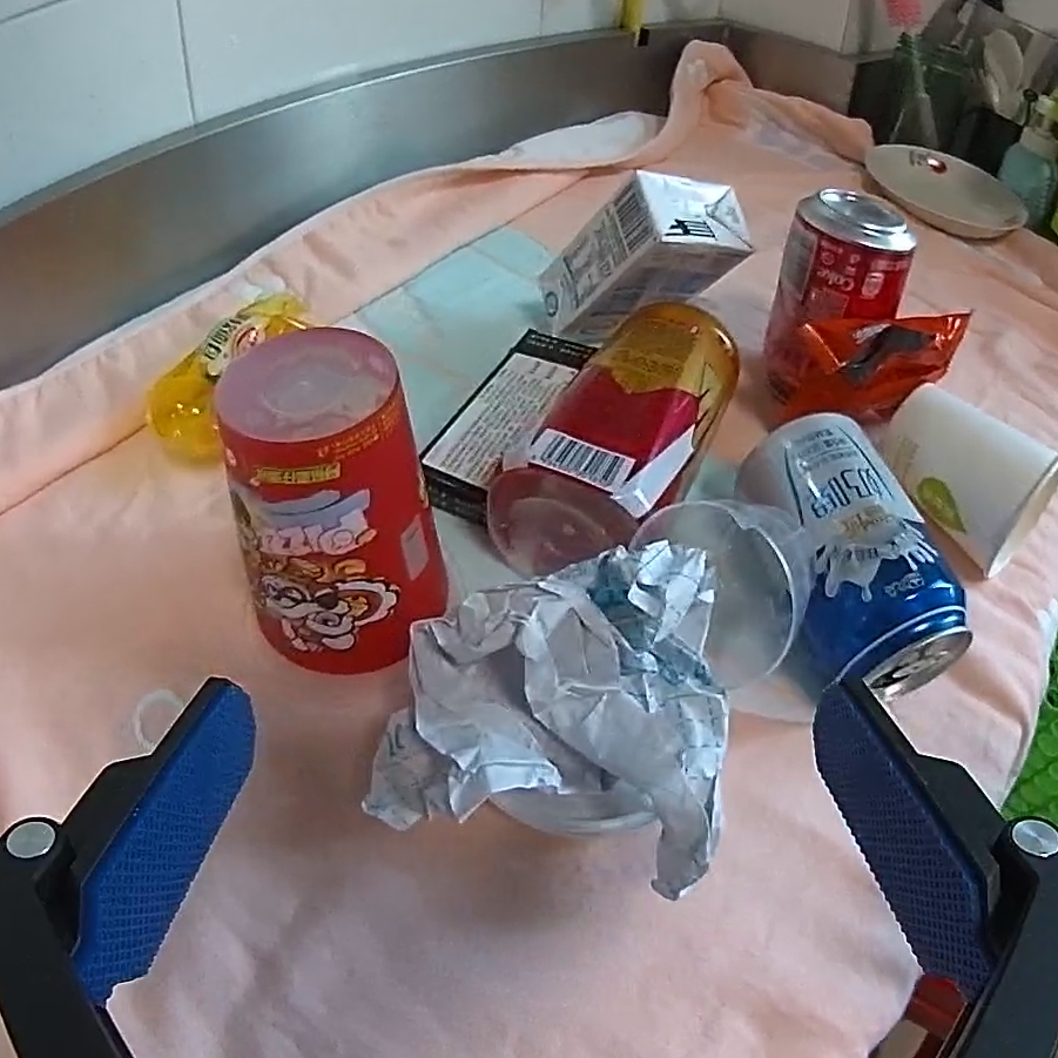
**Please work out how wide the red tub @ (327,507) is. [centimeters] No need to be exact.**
6 cm

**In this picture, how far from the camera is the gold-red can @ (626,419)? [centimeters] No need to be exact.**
27 cm

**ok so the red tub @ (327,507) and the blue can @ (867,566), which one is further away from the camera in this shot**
the blue can

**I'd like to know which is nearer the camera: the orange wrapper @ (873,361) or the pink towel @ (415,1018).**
the pink towel

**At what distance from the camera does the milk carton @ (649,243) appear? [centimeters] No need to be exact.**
31 cm

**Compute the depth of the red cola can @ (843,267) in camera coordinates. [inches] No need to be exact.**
12 in

